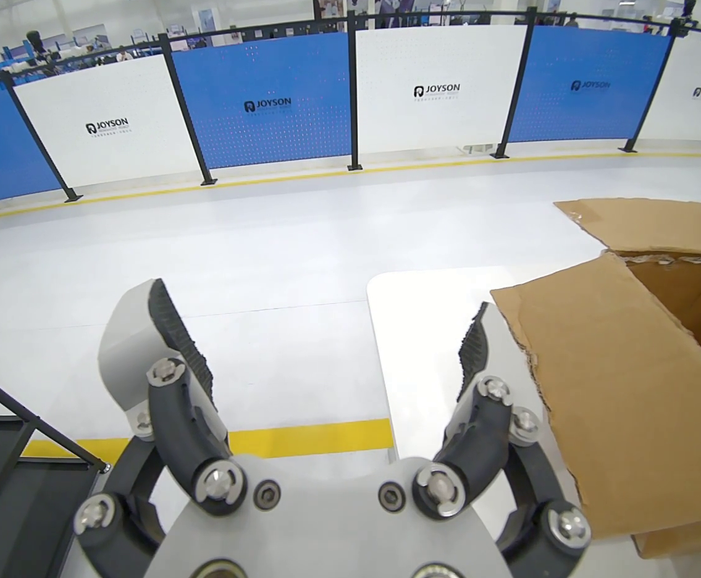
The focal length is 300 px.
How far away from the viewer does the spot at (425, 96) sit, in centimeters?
240.3 cm.
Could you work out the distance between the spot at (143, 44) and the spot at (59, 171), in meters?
Close to 1.316 m.
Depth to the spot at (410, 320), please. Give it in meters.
I'd say 0.452 m.
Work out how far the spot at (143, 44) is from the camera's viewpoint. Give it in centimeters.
Approximately 190.4 cm.
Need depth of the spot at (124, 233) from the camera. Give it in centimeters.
Depth: 191.9 cm.
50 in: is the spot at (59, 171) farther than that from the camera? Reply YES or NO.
YES.
